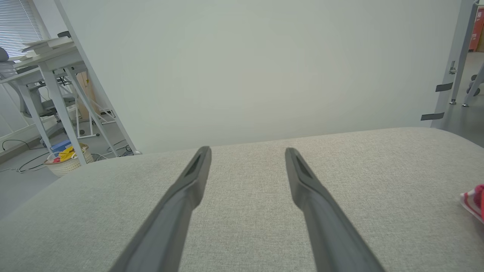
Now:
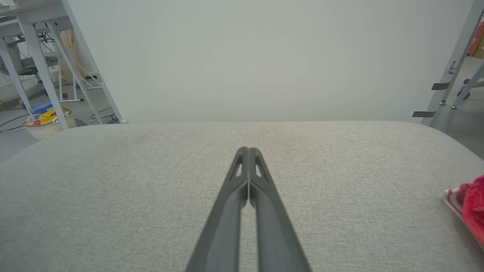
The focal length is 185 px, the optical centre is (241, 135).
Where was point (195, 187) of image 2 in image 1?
[207, 212]
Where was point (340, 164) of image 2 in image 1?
[349, 177]
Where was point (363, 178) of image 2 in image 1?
[374, 189]
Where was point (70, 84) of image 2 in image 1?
[86, 120]
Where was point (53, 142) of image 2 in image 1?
[73, 178]
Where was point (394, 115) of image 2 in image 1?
[402, 121]
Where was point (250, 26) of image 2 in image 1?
[248, 53]
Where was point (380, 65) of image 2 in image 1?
[379, 74]
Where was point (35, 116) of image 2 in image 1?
[55, 154]
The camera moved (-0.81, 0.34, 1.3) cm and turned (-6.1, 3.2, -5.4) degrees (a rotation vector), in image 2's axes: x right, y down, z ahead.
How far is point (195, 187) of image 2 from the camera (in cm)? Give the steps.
In image 1: (207, 212)
Lens distortion: small
With the camera's turn undone = (207, 212) rotated by (6.1, -3.2, 5.4) degrees = (192, 187)
Shift in x = 192 − 195 = -3 px, too small to triangulate
Estimated depth ≈ 28.6 cm
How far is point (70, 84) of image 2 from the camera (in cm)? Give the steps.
In image 1: (86, 120)
Lens distortion: too large to triangulate
Estimated depth ≈ 240.8 cm
